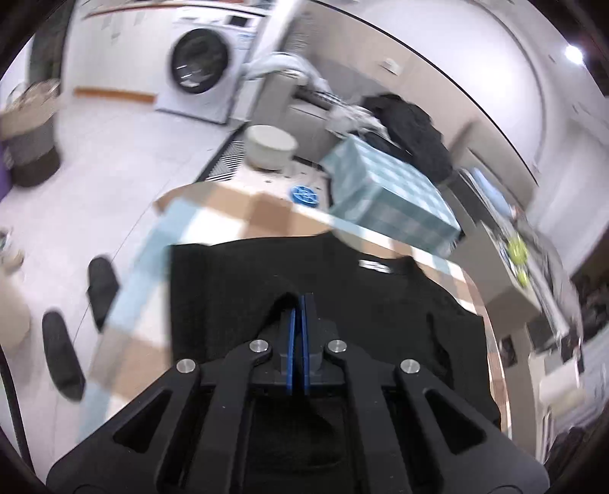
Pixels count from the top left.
Query: In terms of depth, which comes first from the camera: point (191, 56) or point (386, 46)?
A: point (386, 46) B: point (191, 56)
Result: B
Query: So how far away from us is point (354, 108) in this picture?
A: 1.44 metres B: 0.76 metres
Result: A
Query: Find the depth of point (487, 136).
A: 0.56 metres B: 3.77 metres C: 2.00 metres D: 1.06 metres
Result: C
Query: i need the depth for point (313, 113)
A: 1.40 metres B: 3.52 metres C: 2.22 metres D: 5.58 metres
Result: A
Query: Say the depth of point (176, 80).
A: 2.29 metres B: 3.90 metres C: 1.34 metres
Result: C
Query: distance from point (313, 113) to point (487, 136)?
A: 5.21 metres B: 2.39 metres
Result: B
Query: How far is point (306, 77) from where the picture was taken?
A: 1.34 metres B: 2.91 metres C: 6.32 metres D: 0.61 metres
Result: A
